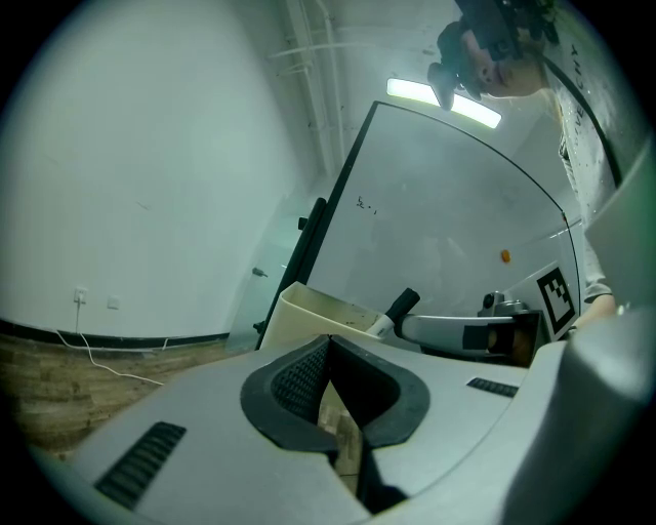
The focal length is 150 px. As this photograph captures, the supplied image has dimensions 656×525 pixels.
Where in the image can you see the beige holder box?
(314, 308)

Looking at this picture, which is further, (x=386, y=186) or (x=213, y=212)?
(x=213, y=212)

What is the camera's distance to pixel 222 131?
987 millimetres

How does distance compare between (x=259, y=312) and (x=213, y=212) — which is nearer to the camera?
(x=213, y=212)

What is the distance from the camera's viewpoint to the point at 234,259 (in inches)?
67.77

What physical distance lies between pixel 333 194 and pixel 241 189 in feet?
5.434

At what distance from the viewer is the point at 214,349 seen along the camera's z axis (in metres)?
1.604

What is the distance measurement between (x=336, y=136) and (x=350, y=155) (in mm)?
2483

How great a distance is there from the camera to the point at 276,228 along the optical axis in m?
2.233

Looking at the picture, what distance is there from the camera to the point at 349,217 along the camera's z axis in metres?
0.287

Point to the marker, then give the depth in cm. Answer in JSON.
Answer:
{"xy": [404, 305], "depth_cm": 14.3}

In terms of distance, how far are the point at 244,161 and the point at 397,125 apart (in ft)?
5.280

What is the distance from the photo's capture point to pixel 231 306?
1879mm

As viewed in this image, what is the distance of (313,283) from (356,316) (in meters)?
0.098

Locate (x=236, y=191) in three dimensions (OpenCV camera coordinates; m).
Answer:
(-0.985, -0.752, 1.429)

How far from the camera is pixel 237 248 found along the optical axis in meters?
1.713

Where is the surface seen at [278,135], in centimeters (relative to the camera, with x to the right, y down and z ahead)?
(-64.1, -160.8, 160.7)

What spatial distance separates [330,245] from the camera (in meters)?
0.273

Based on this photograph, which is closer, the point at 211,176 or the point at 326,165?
the point at 211,176
